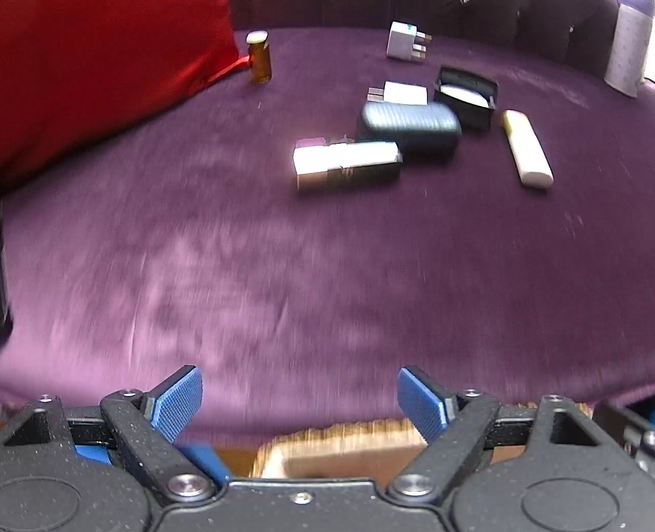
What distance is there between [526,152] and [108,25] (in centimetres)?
38.1

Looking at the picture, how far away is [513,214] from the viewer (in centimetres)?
27.6

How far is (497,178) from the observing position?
29.4cm

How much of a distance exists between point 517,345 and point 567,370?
45mm

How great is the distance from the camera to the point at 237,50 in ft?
1.239

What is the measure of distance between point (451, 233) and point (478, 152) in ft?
0.325

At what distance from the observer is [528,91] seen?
38.0 cm

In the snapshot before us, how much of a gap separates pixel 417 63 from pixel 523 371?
13.64 inches

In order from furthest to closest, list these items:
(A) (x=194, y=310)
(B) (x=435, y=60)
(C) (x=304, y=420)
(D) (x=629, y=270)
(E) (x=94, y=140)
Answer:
(B) (x=435, y=60) > (E) (x=94, y=140) > (D) (x=629, y=270) > (A) (x=194, y=310) > (C) (x=304, y=420)

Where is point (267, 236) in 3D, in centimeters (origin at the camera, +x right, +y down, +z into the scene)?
(-4.0, -2.0, 25.8)

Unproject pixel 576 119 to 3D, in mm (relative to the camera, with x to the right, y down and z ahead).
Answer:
(296, -175, 360)

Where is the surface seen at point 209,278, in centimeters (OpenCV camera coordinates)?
(-7.6, 0.8, 24.1)

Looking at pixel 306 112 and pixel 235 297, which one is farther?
pixel 306 112

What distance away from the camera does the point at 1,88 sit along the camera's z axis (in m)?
0.211

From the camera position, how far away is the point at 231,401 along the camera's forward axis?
207mm

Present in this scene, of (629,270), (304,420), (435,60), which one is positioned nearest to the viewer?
(304,420)

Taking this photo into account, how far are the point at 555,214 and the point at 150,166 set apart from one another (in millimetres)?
341

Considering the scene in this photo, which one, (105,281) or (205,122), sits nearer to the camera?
(105,281)

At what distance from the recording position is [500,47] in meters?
0.450

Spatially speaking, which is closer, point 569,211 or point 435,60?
point 569,211

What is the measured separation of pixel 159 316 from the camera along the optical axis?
8.95 inches

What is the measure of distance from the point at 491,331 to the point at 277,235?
156 millimetres

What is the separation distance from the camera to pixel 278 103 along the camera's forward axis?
0.338 m
